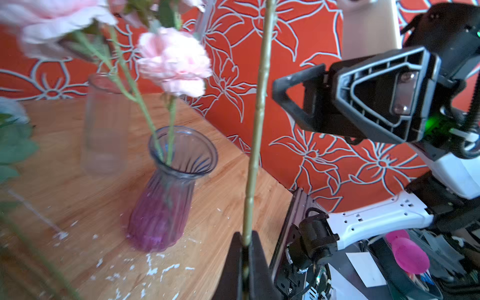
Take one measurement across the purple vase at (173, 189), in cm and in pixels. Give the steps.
Actual span ≈ 22.7 cm
Endpoints: (158, 251), (189, 128)
Span in the image = sqrt((189 - 158)^2 + (251 - 128)^2) = 127 px
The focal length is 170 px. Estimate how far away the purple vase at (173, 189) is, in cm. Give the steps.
Distance = focal length * actual span / span in the image = 170 * 22.7 / 127 = 30.4 cm
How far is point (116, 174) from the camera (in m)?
0.399
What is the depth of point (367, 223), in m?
0.370
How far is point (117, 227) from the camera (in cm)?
32.7
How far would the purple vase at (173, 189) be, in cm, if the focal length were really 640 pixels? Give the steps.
Distance = focal length * actual span / span in the image = 640 * 22.7 / 127 = 114.4 cm
